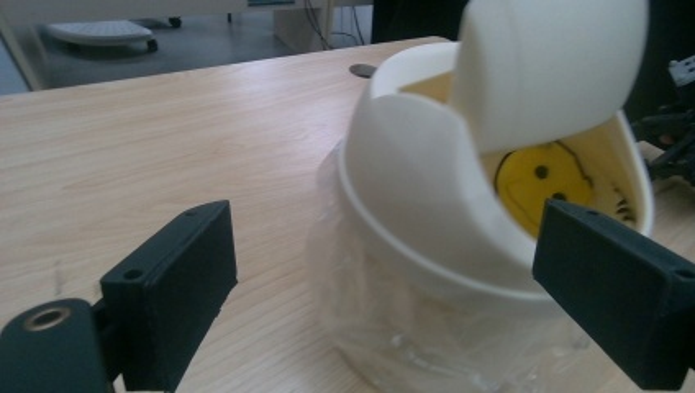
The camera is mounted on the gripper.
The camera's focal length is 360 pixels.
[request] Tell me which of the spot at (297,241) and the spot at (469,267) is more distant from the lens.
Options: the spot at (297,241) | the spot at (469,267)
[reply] the spot at (297,241)
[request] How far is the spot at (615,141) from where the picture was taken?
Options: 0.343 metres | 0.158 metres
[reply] 0.158 metres
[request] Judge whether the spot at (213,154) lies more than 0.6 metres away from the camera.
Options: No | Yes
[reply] No
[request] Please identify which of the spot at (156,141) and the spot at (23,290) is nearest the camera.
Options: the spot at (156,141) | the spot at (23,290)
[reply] the spot at (23,290)
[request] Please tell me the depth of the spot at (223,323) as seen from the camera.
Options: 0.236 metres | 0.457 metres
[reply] 0.236 metres
